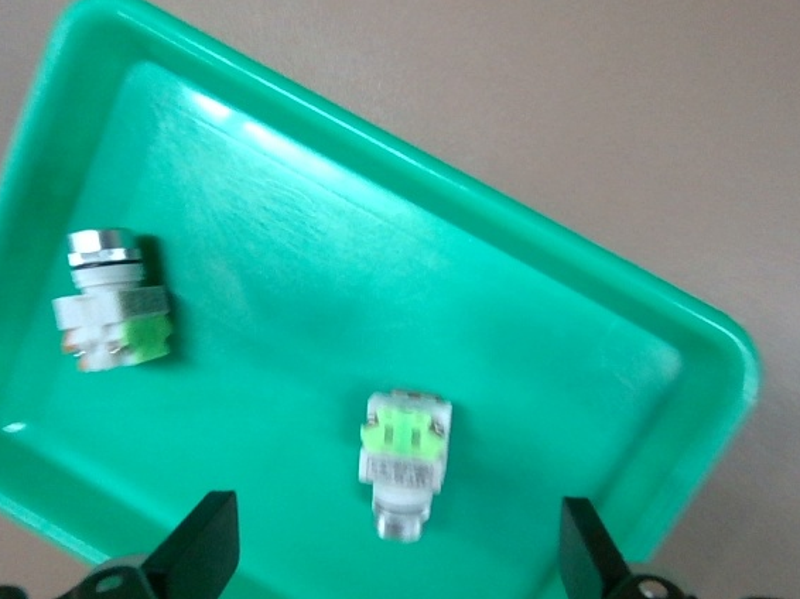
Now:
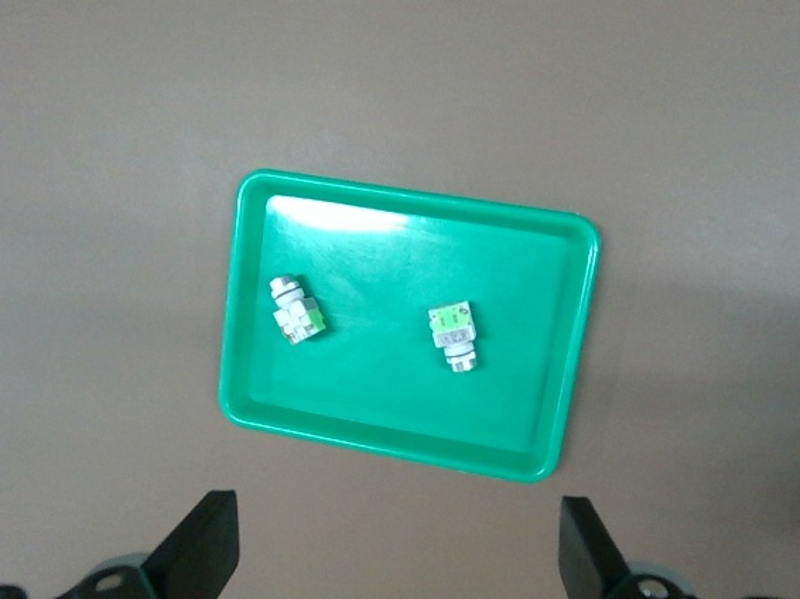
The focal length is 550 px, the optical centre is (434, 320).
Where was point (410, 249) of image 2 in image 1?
[376, 263]
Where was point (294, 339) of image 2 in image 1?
[86, 362]
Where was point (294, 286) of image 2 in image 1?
[125, 256]
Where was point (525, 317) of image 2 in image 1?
[547, 466]
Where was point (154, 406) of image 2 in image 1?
out of view
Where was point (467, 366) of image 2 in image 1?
[407, 534]
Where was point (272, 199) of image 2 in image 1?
[139, 68]
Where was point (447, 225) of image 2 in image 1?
[462, 243]
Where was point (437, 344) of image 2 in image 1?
[363, 470]
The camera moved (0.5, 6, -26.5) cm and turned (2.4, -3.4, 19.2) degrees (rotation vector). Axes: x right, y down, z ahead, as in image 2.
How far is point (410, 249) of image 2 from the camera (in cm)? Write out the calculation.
Same point in image 1: (376, 263)
Lens distortion: small
With the camera's turn undone = (376, 263) rotated by (-2.4, 3.4, -19.2) degrees = (397, 303)
Parallax in y = 303 - 249 = 54 px
Pixels from centre = 303 - 320 = -17 px
Depth = (focal length × move down - pixels from centre × move ahead) / parallax = (550 × 6 - (-17) × (-26.5)) / 54 = (3300 - 450.5) / 54 = 2849.5 / 54 = 52.8 cm
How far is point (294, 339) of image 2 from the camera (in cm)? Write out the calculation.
Same point in image 1: (86, 362)
Lens distortion: small
With the camera's turn undone = (86, 362) rotated by (-2.4, 3.4, -19.2) degrees = (163, 487)
Parallax in y = 487 - 339 = 148 px
Pixels from centre = 487 - 320 = 167 px
Depth = (focal length × move down - pixels from centre × move ahead) / parallax = (550 × 6 - 167 × (-26.5)) / 148 = (3300 - (-4425.5)) / 148 = 7725.5 / 148 = 52.2 cm
